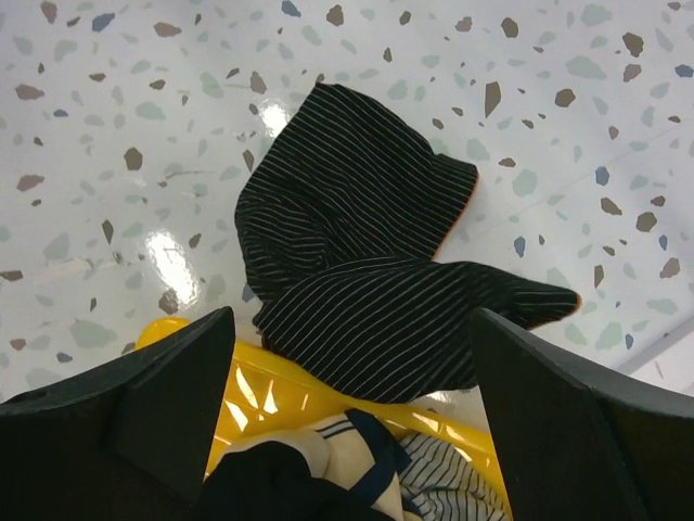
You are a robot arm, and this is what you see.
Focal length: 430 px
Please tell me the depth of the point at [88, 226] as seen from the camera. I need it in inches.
12.7 in

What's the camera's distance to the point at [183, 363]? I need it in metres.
0.105 m

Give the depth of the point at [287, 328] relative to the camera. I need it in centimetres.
23.6 cm

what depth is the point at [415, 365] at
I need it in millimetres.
199 mm

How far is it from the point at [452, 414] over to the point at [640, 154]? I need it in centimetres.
25.9 cm

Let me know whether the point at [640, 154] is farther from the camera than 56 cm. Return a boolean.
false

